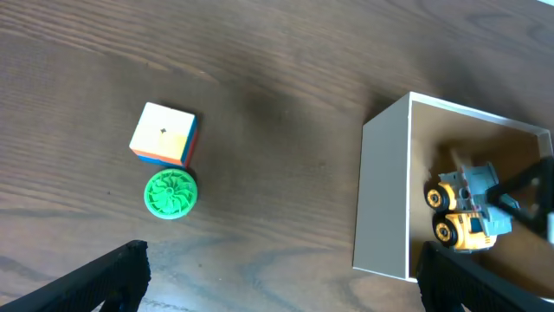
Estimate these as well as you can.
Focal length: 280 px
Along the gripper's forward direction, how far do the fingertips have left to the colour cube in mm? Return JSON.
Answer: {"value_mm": 185}
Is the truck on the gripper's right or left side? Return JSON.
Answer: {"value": "right"}
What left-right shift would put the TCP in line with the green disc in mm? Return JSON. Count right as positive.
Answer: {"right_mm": -110}
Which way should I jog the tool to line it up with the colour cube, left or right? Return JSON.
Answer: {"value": "left"}
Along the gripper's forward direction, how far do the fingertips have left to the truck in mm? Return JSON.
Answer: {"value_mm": 195}
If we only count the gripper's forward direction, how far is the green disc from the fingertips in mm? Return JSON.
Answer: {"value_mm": 167}
